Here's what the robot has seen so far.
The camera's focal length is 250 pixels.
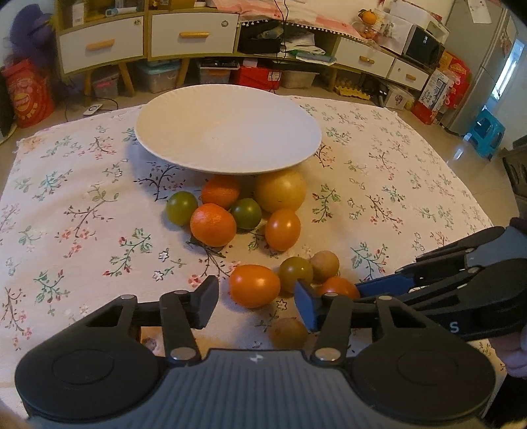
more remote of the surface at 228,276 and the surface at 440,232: the surface at 440,232
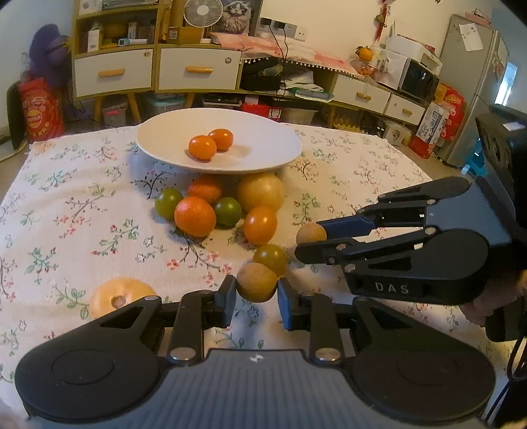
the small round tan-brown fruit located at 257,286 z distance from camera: 14.8 cm
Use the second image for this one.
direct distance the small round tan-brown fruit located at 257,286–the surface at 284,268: 5.0 cm
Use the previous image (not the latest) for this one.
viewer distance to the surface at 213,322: 16.8 cm
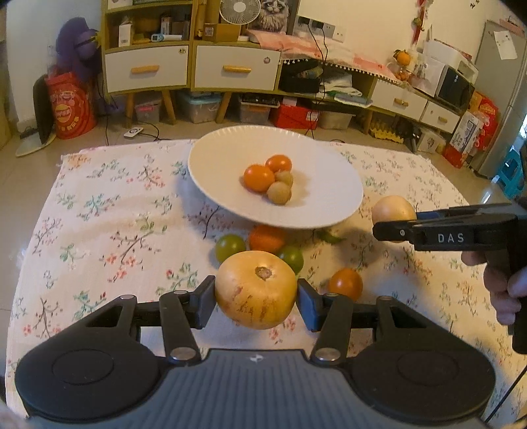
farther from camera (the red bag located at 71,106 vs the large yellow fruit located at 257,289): the red bag
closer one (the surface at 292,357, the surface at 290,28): the surface at 292,357
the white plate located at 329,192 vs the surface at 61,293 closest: the surface at 61,293
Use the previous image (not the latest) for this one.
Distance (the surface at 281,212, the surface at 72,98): 125.9 cm
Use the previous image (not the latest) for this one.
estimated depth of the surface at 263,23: 100.2 cm
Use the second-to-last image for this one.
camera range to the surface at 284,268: 19.4 cm
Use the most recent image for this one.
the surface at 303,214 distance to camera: 25.2 cm
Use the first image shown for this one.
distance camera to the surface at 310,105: 39.7 cm
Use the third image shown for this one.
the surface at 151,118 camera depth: 100.3 cm
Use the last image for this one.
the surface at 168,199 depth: 26.1 cm
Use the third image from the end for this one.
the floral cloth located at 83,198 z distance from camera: 20.0 cm
